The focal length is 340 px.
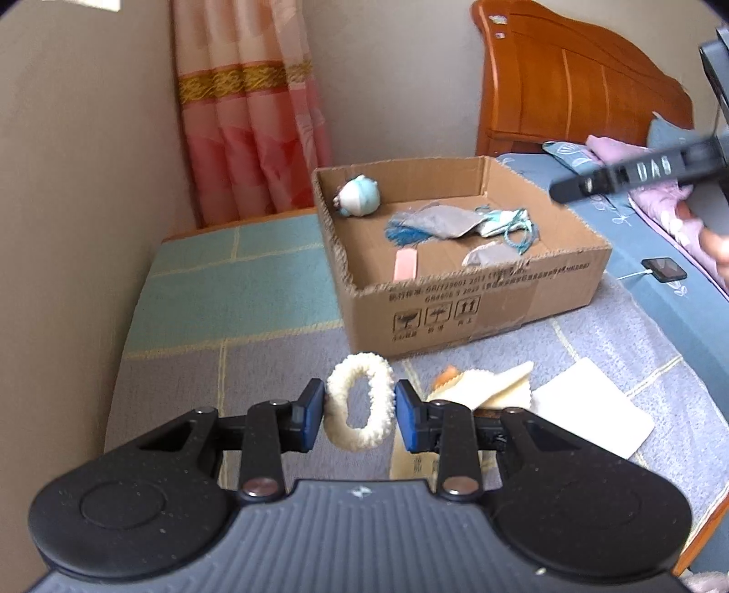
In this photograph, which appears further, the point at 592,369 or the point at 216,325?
the point at 216,325

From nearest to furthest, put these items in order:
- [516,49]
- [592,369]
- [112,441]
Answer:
1. [112,441]
2. [592,369]
3. [516,49]

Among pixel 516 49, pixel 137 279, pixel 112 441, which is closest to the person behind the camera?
pixel 112 441

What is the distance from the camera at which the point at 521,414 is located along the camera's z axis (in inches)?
3.54

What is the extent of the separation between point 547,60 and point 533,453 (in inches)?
54.37

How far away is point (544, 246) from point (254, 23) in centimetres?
67.5

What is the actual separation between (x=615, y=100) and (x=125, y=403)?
1.80 meters

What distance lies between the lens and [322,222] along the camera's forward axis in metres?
0.33

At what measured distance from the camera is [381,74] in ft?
3.12

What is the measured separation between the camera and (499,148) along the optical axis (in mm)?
1027

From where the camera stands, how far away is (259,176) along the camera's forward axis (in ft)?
2.27

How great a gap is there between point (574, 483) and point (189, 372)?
279 mm

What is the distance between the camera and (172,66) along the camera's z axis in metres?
0.49

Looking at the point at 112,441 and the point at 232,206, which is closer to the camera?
the point at 112,441

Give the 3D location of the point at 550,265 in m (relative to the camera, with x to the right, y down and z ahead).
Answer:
(0.152, -0.032, 0.240)

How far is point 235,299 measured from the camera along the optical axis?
1.067 feet

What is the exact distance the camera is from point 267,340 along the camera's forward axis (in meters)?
0.28

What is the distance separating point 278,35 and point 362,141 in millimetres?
604

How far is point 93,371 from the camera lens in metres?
0.23

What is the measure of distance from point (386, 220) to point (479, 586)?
0.40 meters

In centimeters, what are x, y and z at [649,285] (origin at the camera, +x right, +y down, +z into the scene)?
(61.8, -4.5, 53.0)

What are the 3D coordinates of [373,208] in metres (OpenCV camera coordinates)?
(0.016, -0.119, 0.402)
